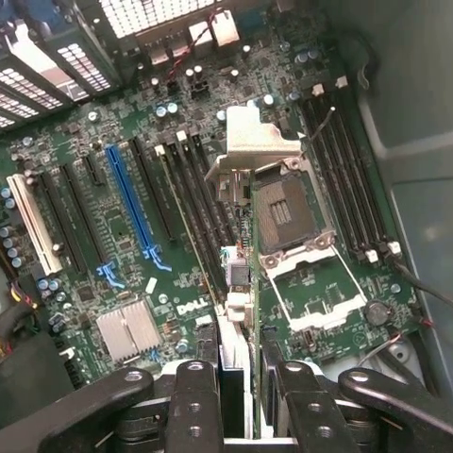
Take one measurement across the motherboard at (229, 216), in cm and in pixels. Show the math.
Real size: about 30.5 cm
Edges: (40, 297), (371, 157)
Size in pixels = sqrt((371 - 40)^2 + (297 - 157)^2) = 359 px
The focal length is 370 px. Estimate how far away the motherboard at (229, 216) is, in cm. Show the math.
Distance = focal length * real size / size in pixels = 370 * 30.5 / 359 = 31.4 cm
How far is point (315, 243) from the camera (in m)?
0.318
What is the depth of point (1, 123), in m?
0.286
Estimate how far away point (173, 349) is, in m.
0.326
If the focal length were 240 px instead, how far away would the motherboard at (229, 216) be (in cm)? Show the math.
Distance = focal length * real size / size in pixels = 240 * 30.5 / 359 = 20.4 cm
